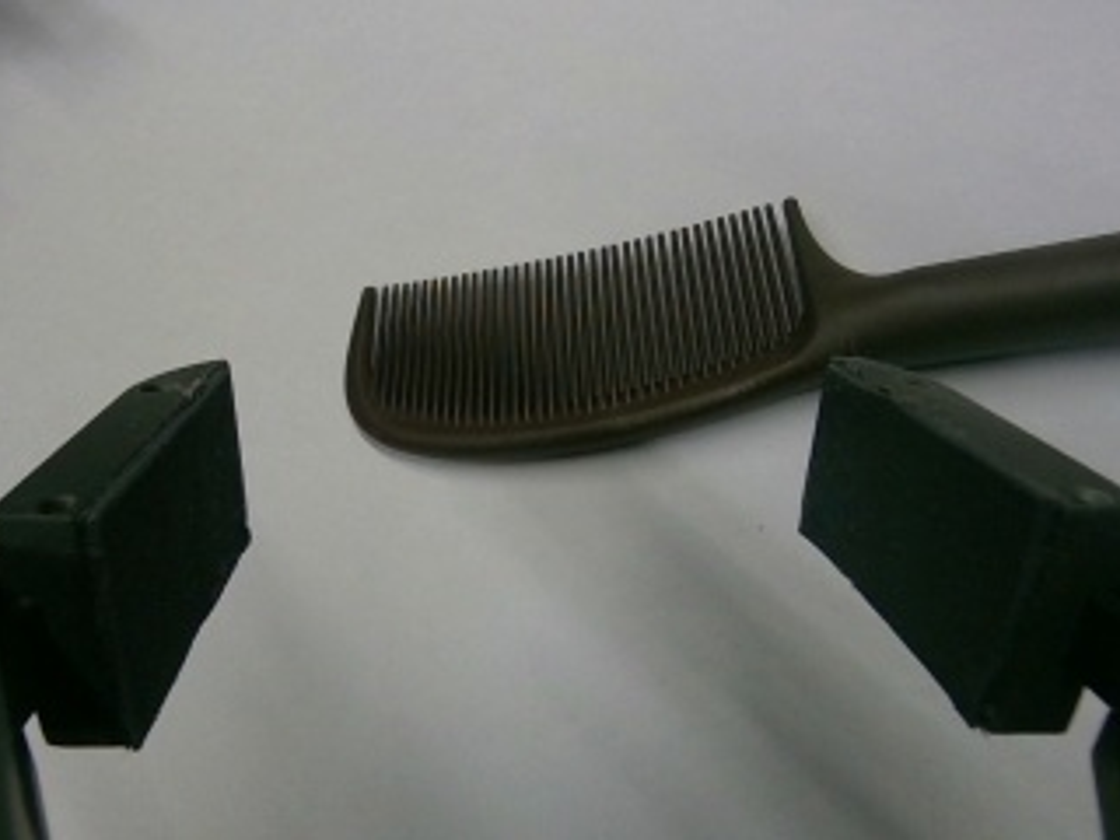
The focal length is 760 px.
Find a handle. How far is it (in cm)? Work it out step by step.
Pixel: (1114, 288)
Edges: (1022, 249), (1038, 346)
Span in the image = √((1038 - 1022)² + (346 - 249)²) = 98 px
Actual span ≈ 1.8 cm
Distance = focal length · actual span / span in the image = 760 · 1.8 / 98 = 14.0 cm
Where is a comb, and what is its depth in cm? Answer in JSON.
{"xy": [568, 355], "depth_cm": 16.5}
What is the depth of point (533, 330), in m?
0.17
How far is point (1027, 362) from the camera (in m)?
0.14
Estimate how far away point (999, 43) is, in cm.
17.7
